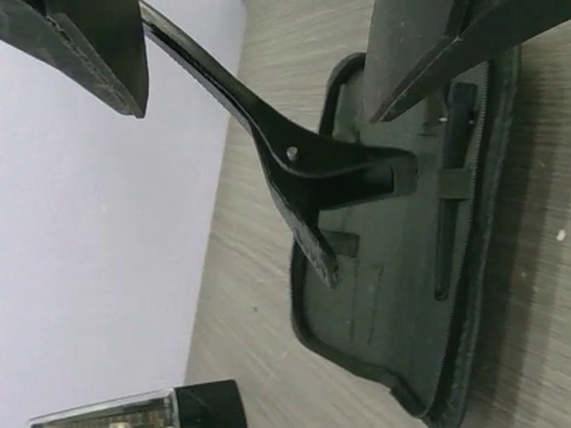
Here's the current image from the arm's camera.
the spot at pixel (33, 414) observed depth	76.4 centimeters.
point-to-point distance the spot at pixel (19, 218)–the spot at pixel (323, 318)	44.5 centimeters.
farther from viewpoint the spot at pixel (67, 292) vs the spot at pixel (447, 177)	The spot at pixel (67, 292).
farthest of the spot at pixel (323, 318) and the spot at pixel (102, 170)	The spot at pixel (102, 170).
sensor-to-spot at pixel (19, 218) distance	71.3 centimeters.
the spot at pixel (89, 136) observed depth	72.8 centimeters.
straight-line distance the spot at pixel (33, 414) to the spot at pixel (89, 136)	35.7 centimeters.
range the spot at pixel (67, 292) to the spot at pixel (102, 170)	15.8 centimeters.
